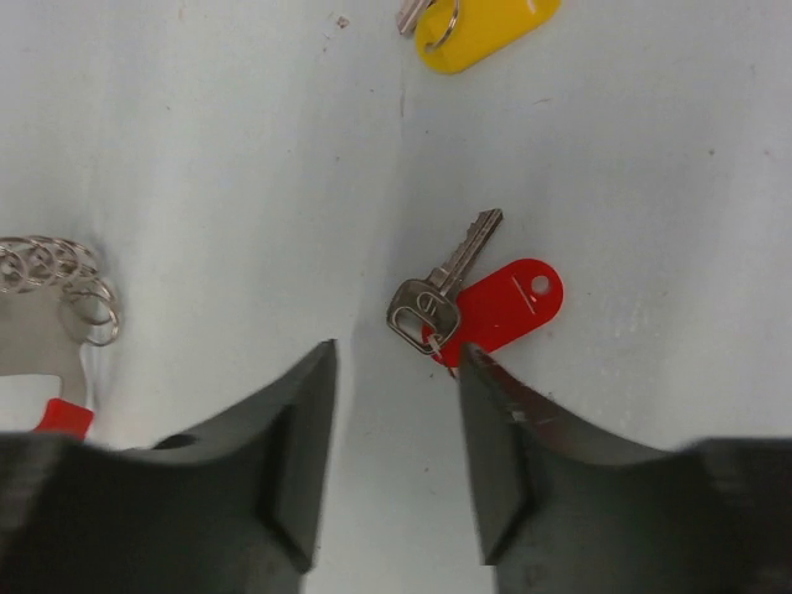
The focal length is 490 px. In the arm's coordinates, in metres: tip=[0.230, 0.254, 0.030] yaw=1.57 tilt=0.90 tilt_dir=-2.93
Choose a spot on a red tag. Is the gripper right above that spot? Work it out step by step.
Red tag: pixel (64, 417)
Spot straight below the gripper: (411, 349)
Error right in the image: about -0.136 m
Error up in the image: about -0.028 m
Image right, in the arm's axes = (cos(yaw), sin(yaw)) = (cos(1.57), sin(1.57)) = (0.001, 1.000)
Image up, in the arm's axes = (-sin(yaw), cos(yaw)) = (-1.000, 0.001)
Move = error right * image right + error up * image up = -0.136 * (0.001, 1.000) + (-0.028) * (-1.000, 0.001) = (0.028, -0.136) m
New position = tip + move = (0.230, 0.254) + (0.028, -0.136) = (0.258, 0.118) m
Length of the move = sqrt(0.028^2 + (-0.136)^2) = 0.139 m
Lined up (within 0.02 m)? 0.139 >= 0.02, so no
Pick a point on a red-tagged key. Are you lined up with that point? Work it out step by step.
Red-tagged key: pixel (521, 296)
Spot straight below the gripper: (411, 349)
Error right in the image: about 0.036 m
Error up in the image: about 0.018 m
Image right, in the arm's axes = (cos(yaw), sin(yaw)) = (cos(1.57), sin(1.57)) = (0.001, 1.000)
Image up, in the arm's axes = (-sin(yaw), cos(yaw)) = (-1.000, 0.001)
Move = error right * image right + error up * image up = 0.036 * (0.001, 1.000) + 0.018 * (-1.000, 0.001) = (-0.018, 0.036) m
New position = tip + move = (0.230, 0.254) + (-0.018, 0.036) = (0.212, 0.290) m
Length of the move = sqrt((-0.018)^2 + 0.036^2) = 0.040 m
Lined up (within 0.02 m)? 0.040 >= 0.02, so no
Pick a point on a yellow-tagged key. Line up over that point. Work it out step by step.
Yellow-tagged key: pixel (488, 25)
Spot straight below the gripper: (411, 349)
Error right in the image: about 0.027 m
Error up in the image: about 0.102 m
Image right, in the arm's axes = (cos(yaw), sin(yaw)) = (cos(1.57), sin(1.57)) = (0.001, 1.000)
Image up, in the arm's axes = (-sin(yaw), cos(yaw)) = (-1.000, 0.001)
Move = error right * image right + error up * image up = 0.027 * (0.001, 1.000) + 0.102 * (-1.000, 0.001) = (-0.102, 0.027) m
New position = tip + move = (0.230, 0.254) + (-0.102, 0.027) = (0.128, 0.281) m
Length of the move = sqrt((-0.102)^2 + 0.027^2) = 0.106 m
Lined up already (within 0.02 m)? 0.106 >= 0.02, so no
